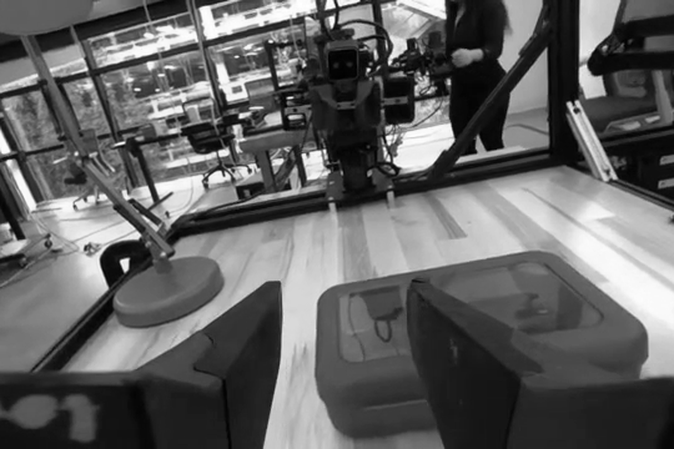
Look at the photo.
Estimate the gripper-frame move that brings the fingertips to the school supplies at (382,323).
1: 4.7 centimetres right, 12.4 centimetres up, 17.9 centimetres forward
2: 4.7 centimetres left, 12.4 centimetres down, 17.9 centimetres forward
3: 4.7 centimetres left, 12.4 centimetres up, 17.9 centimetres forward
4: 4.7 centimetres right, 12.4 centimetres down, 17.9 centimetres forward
4

